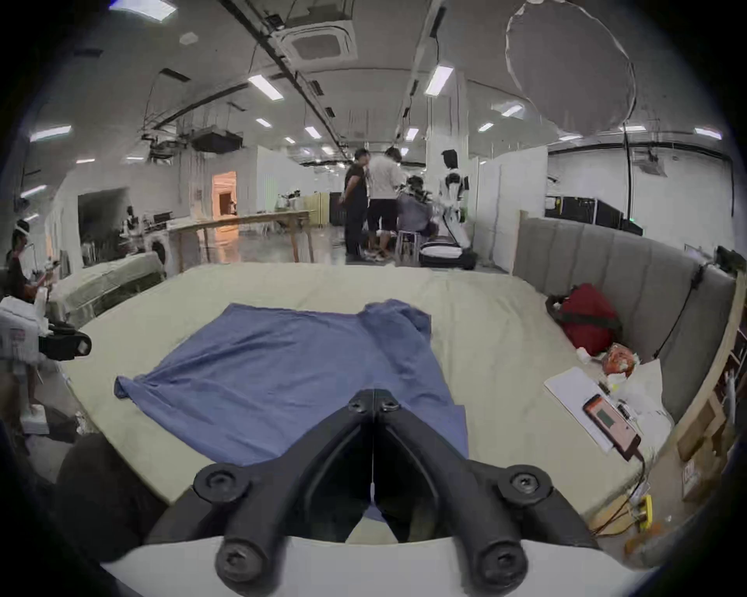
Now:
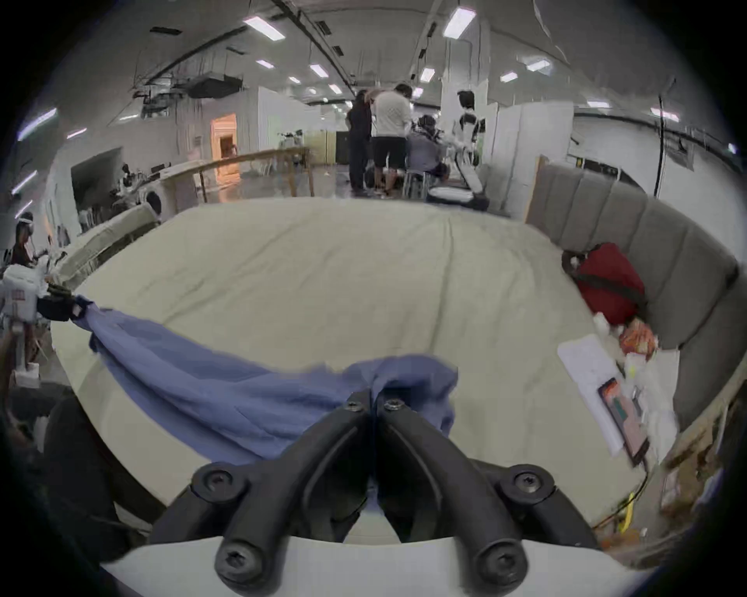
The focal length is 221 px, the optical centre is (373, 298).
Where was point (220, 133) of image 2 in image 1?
[220, 188]
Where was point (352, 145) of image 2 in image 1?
[348, 209]
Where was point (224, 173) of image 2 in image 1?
[224, 230]
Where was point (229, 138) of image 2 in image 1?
[228, 194]
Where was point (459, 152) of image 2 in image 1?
[447, 211]
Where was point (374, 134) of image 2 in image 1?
[368, 199]
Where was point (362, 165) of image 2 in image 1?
[359, 230]
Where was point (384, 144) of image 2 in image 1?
[377, 206]
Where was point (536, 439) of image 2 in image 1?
[536, 448]
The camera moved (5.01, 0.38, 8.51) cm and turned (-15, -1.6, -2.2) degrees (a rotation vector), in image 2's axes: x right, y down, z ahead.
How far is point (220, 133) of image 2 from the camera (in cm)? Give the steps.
Match in image 1: (220, 188)
Lens distortion: too large to triangulate
Estimated depth: about 471.8 cm
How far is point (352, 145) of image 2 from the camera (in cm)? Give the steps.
Match in image 1: (348, 209)
Lens distortion: too large to triangulate
Estimated depth: about 242.3 cm
